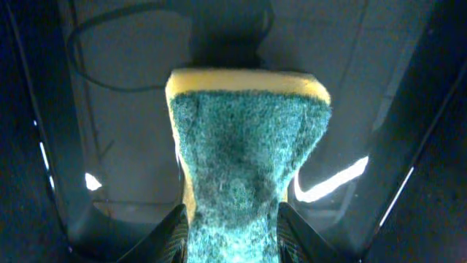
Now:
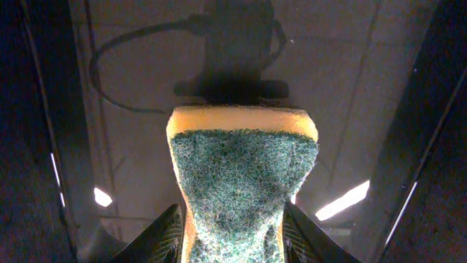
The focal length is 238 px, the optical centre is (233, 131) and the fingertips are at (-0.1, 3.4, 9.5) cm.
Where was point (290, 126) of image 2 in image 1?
[300, 88]
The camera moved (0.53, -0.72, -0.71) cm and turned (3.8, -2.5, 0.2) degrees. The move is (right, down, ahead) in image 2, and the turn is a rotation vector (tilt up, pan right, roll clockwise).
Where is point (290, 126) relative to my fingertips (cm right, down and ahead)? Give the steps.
In image 1: (300, 88)
Lens distortion: small
With the camera's turn undone = (300, 88) rotated by (-3.8, 2.5, -0.2) degrees = (311, 103)
Disparity in y = 103 − 126 = -23 px
Pixels from centre = 103 − 131 = -28 px
Depth = (focal length × move down − pixels from centre × move ahead) ÷ disparity = (238 × (-0.72) − (-28) × (-0.71)) ÷ (-23) = (-171.36 − 19.88) ÷ (-23) = -191.24 ÷ (-23) = 8.3 cm
Right of the camera = (x − centre x) × depth ÷ focal length = (290 − 233) × 8.3 ÷ 238 = 2.0 cm
Down from the camera = (y − centre y) × depth ÷ focal length = (126 − 131) × 8.3 ÷ 238 = -0.2 cm
From the fingertips = (right, down, depth) − fingertips = (2.0, -0.2, 8.3) − (-0.1, 3.4, 9.5) = (2.1, -3.6, -1.2) cm
Is that point where the fingertips would close? no
